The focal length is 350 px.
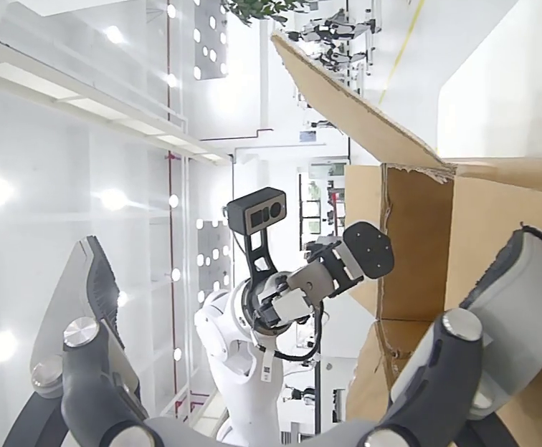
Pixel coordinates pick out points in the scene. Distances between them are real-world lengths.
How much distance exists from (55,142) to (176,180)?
2.04 m

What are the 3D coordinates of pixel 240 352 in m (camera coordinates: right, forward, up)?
(-0.042, 0.472, -0.176)

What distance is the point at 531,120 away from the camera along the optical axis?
15.91 inches

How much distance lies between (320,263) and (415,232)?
6.18 inches

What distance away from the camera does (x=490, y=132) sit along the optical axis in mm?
532

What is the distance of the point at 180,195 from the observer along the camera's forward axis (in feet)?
19.39

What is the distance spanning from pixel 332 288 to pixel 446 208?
198 mm

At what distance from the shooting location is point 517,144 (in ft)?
1.45

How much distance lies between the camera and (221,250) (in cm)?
620.9

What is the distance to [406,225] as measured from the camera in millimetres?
447

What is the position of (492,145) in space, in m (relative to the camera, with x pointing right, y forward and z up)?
(0.338, 0.522, 0.112)

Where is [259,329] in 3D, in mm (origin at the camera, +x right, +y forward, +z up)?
(-15, 425, -132)

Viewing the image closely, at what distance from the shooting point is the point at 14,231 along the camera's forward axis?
3675mm

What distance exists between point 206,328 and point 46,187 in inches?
172.31

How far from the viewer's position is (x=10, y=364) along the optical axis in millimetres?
3616

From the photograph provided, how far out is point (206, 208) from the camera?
20.036 feet

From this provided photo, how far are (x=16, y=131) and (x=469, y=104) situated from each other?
4474 millimetres
